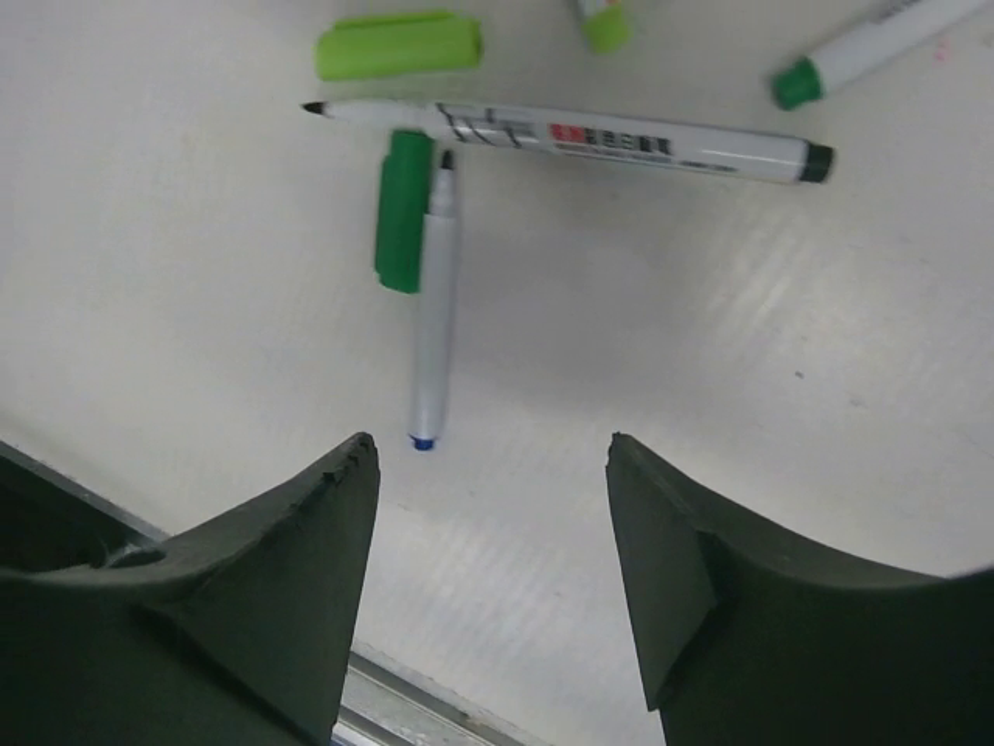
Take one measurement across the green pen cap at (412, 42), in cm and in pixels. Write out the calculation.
Physical span ≈ 4.2 cm
Edge pixels: (315, 52), (481, 36)
Apparent span = √((481 - 315)² + (52 - 36)²) = 167 px
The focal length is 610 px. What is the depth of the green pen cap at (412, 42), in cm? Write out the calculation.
Depth = focal length × physical span / apparent span = 610 × 4.2 / 167 = 15.3 cm
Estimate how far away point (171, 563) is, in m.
0.071
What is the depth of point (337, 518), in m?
0.110
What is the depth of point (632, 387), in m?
0.177
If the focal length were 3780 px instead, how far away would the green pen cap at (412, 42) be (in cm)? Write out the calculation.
Depth = focal length × physical span / apparent span = 3780 × 4.2 / 167 = 95.1 cm
